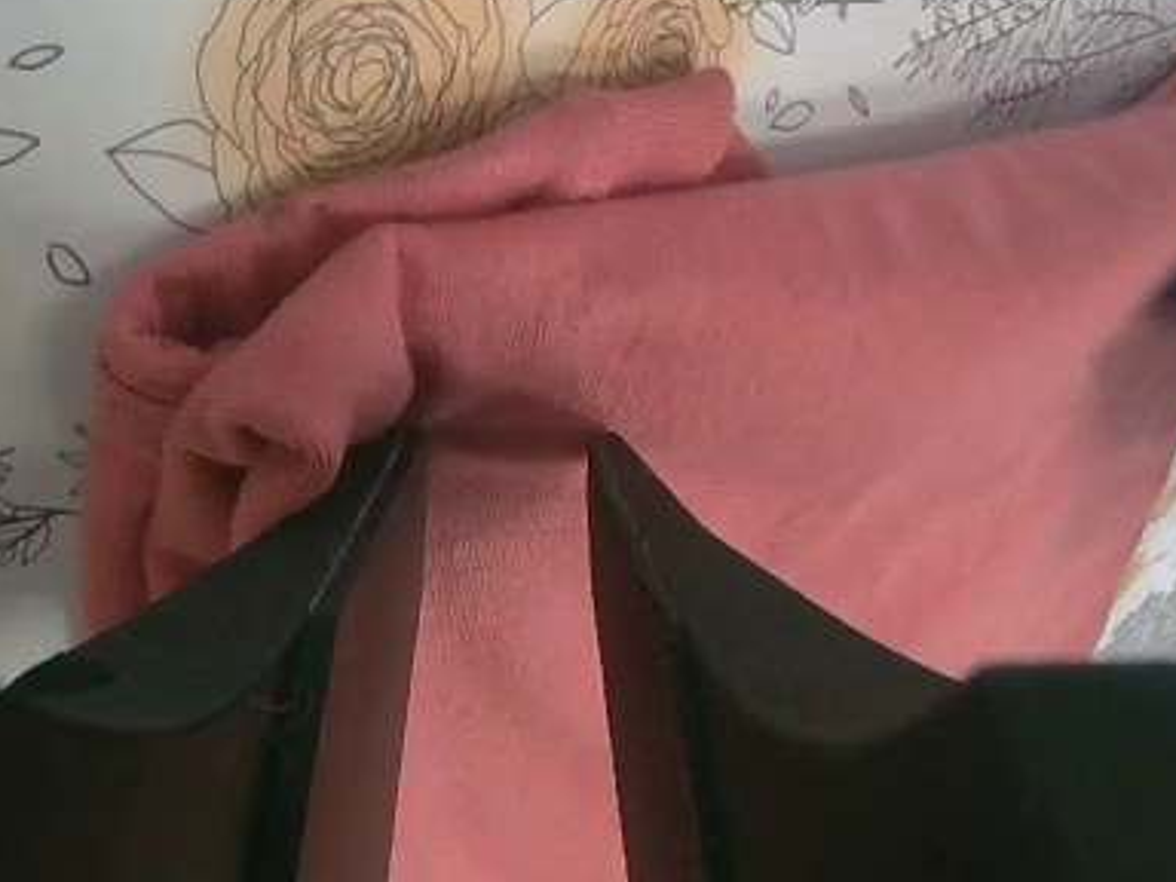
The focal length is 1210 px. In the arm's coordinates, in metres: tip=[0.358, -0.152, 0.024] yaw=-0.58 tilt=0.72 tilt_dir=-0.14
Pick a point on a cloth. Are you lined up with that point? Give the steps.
Cloth: pixel (935, 448)
Where the gripper would land, going straight down: (494, 453)
Gap right in the picture ≈ 0.079 m
Gap up in the picture ≈ -0.031 m
Picture right, in the arm's axes = (cos(yaw), sin(yaw)) = (cos(-0.58), sin(-0.58)) = (0.836, -0.548)
Picture up, in the arm's axes = (-sin(yaw), cos(yaw)) = (0.548, 0.836)
Move = gap right × picture right + gap up × picture up = 0.079 × (0.836, -0.548) + (-0.031) × (0.548, 0.836) = (0.049, -0.069) m
New position = tip + move = (0.358, -0.152) + (0.049, -0.069) = (0.407, -0.221) m
Length of the move = √(0.049² + (-0.069)²) = 0.085 m
Lined up (within 0.02 m)? 0.085 ≥ 0.02, so no
